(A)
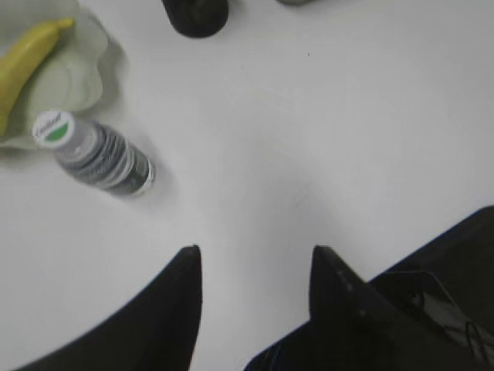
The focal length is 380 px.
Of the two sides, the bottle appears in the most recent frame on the left.
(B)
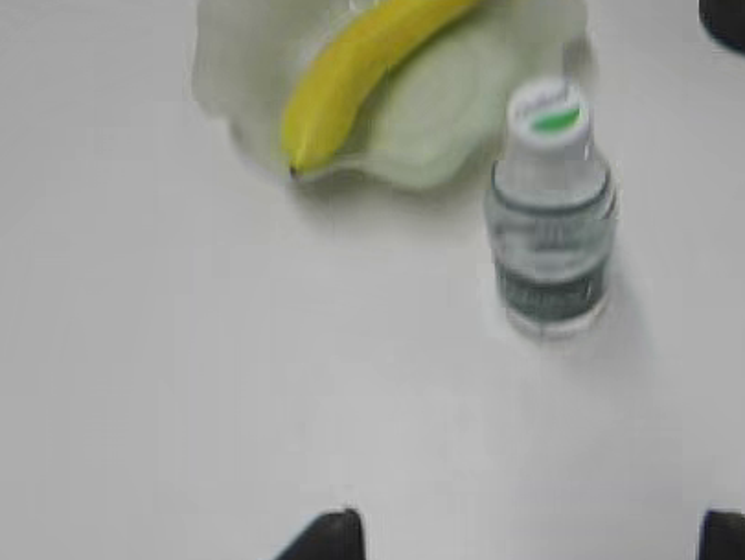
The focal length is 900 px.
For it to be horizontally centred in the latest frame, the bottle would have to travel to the left.
